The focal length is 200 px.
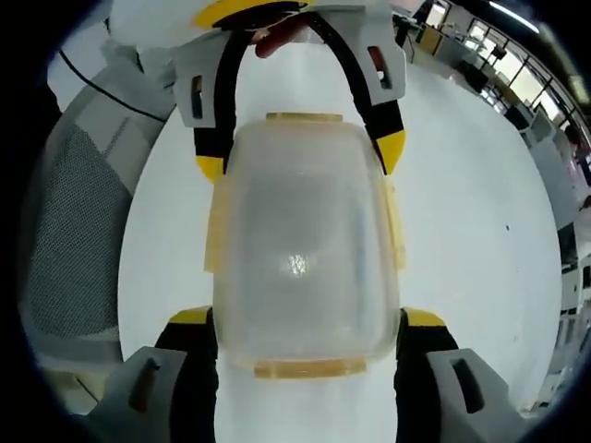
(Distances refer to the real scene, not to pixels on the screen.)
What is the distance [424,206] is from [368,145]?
0.111 metres

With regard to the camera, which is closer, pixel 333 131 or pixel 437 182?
pixel 333 131

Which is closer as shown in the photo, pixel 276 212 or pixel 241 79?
pixel 276 212

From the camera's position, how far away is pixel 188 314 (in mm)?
84

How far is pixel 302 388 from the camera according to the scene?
0.443 ft

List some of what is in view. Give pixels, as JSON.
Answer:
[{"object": "chair", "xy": [75, 231]}]

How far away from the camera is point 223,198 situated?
0.443ft

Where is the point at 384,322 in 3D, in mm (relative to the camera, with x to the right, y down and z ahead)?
(54, 65, 111)

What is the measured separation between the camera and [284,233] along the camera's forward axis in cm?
13.4

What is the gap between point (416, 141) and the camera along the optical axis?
0.769 ft

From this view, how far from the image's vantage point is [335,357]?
105 millimetres

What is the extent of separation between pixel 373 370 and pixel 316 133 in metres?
0.224

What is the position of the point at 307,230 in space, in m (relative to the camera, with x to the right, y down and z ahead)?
(0.003, 0.004, 0.134)

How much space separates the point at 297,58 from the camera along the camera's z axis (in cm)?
30.3

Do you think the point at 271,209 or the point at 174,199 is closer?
the point at 271,209

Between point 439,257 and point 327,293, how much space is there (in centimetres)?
15.0

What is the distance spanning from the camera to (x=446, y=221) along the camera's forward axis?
0.195m

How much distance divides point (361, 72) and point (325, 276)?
12.3 cm
